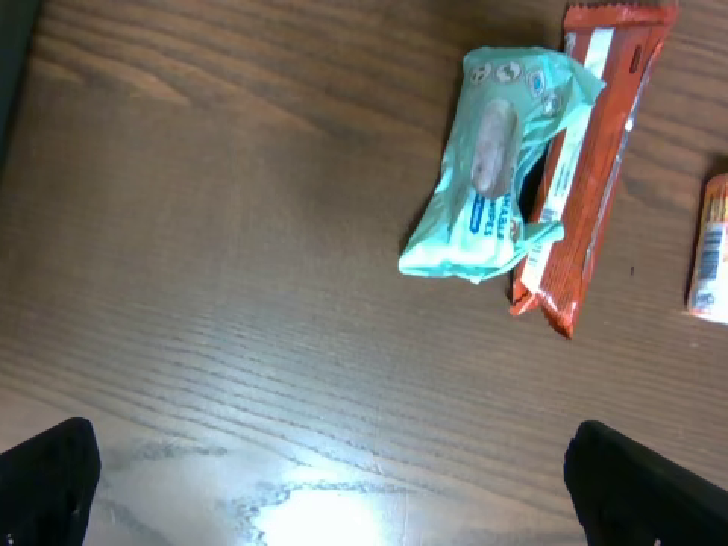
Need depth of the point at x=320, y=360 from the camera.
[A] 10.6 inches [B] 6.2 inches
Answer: [A] 10.6 inches
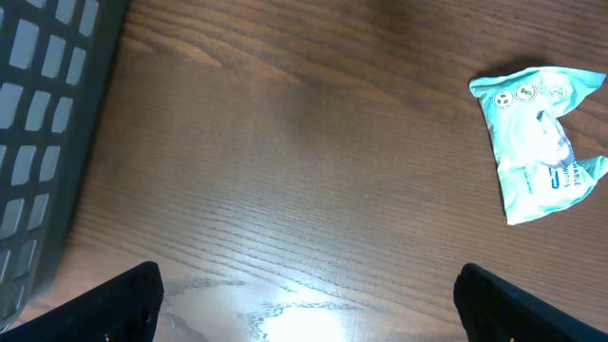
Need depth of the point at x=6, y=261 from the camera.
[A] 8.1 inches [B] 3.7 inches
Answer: [A] 8.1 inches
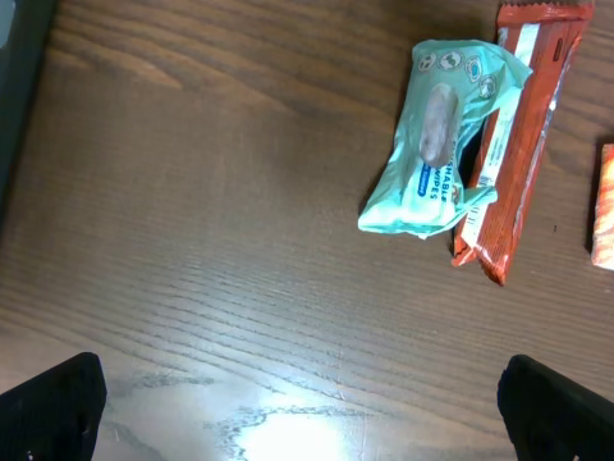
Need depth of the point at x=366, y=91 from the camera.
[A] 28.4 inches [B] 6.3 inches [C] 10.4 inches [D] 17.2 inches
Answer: [C] 10.4 inches
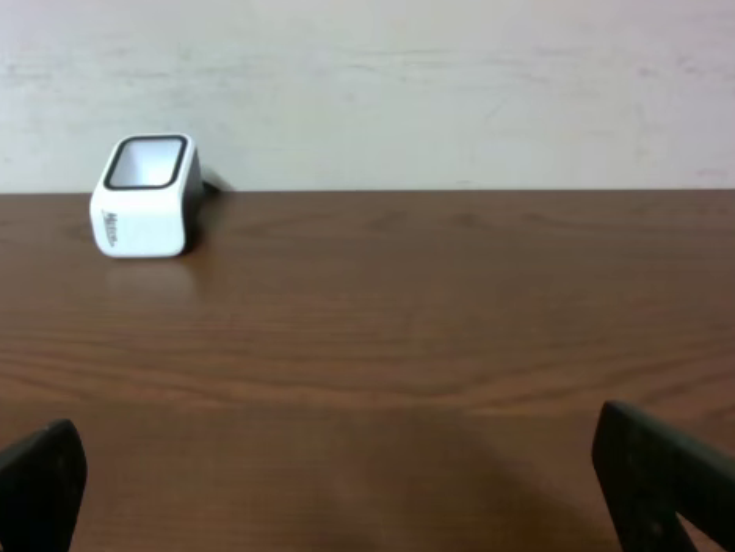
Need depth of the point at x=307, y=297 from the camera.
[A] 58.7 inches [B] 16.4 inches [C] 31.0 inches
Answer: [B] 16.4 inches
